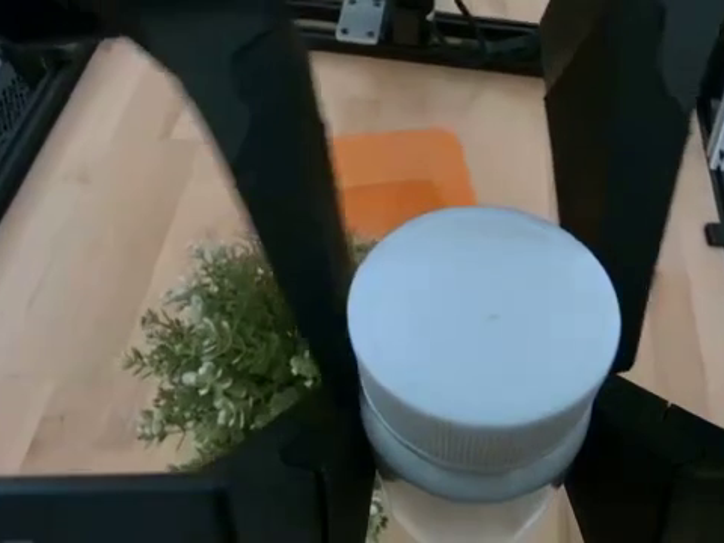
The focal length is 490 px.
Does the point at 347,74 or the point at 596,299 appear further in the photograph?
the point at 347,74

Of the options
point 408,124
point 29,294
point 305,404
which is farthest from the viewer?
point 408,124

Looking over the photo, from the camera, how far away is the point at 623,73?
6.5cm

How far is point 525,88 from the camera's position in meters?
0.572

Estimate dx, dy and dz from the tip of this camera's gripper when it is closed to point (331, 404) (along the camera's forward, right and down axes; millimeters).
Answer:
(-31, -26, 1)

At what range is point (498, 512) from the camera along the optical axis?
3.02 inches

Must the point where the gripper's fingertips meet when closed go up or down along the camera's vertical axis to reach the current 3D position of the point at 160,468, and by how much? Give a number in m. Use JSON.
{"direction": "down", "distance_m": 0.134}

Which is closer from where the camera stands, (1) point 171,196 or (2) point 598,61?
(2) point 598,61

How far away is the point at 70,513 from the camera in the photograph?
0.037 metres

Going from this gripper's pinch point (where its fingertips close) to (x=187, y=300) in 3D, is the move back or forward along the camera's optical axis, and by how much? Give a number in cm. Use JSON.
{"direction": "forward", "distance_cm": 12.6}

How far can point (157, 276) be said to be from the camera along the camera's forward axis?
0.471 metres

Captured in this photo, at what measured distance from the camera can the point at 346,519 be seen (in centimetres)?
7.2

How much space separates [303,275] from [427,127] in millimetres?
509

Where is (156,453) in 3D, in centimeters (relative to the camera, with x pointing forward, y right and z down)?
(40.2, -16.2, 14.5)

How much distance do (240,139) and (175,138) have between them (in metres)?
0.526

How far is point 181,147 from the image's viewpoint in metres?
0.539

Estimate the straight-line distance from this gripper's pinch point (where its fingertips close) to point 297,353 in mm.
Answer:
129

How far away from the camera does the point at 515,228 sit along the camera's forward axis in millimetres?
70

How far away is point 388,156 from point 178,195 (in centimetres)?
21.7

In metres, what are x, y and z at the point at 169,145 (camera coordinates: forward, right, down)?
(0.540, -0.202, -0.134)

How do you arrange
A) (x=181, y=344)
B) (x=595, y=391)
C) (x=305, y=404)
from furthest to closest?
(x=181, y=344) → (x=305, y=404) → (x=595, y=391)

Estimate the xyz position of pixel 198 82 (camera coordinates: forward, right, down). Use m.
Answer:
(0.066, -0.021, -0.025)

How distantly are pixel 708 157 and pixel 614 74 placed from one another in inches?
23.28

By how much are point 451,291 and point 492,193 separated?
465 mm

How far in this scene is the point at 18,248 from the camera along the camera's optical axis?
48.7 cm

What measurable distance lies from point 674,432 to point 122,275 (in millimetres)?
487

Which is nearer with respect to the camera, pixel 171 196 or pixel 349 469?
pixel 349 469
